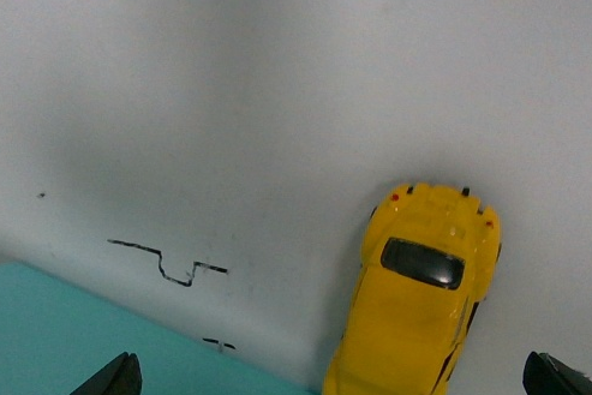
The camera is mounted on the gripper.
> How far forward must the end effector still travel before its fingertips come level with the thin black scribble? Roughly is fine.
13 cm
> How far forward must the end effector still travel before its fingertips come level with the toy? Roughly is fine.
5 cm
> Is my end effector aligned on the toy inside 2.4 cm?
no
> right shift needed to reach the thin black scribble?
no
